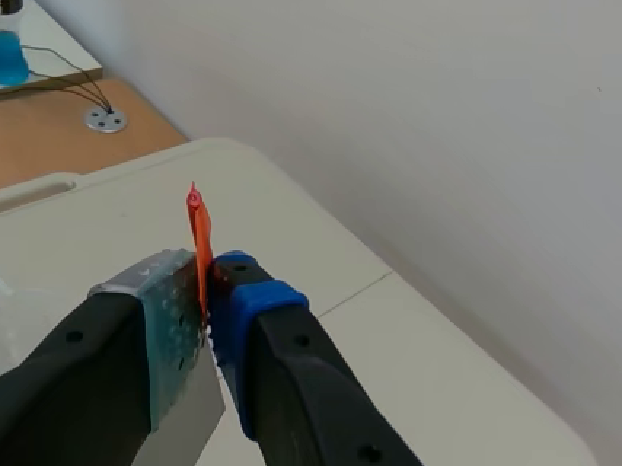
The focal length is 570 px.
From the lens, the surface at column 565, row 60 is about 56.0 centimetres away.
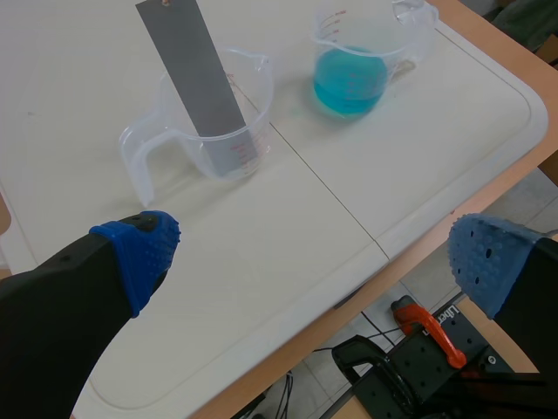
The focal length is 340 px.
From the lens, the surface at column 269, row 85 is about 36.9 centimetres away.
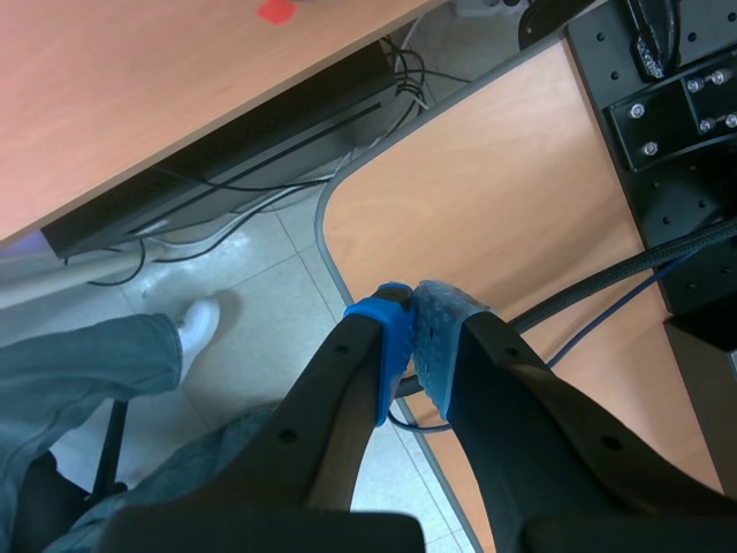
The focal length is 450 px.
From the lens, the surface at column 425, row 227 is about 37.0 centimetres away.
